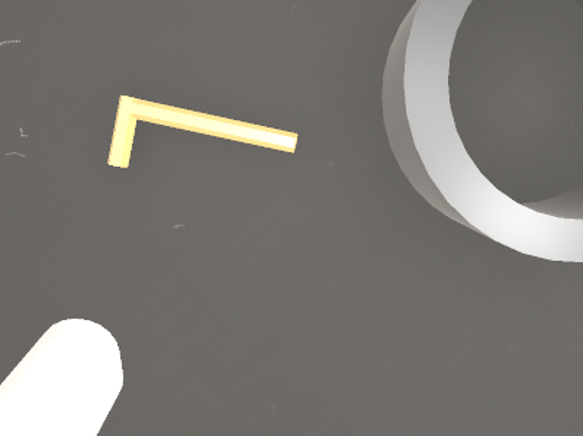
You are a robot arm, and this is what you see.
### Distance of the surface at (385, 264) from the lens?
Around 20.1 cm

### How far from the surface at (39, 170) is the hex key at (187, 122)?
Around 5.4 cm

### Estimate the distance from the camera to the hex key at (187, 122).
Around 19.2 cm

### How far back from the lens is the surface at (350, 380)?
Around 20.7 cm

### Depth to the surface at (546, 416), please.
Around 20.6 cm

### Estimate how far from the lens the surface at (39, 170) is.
Around 20.2 cm

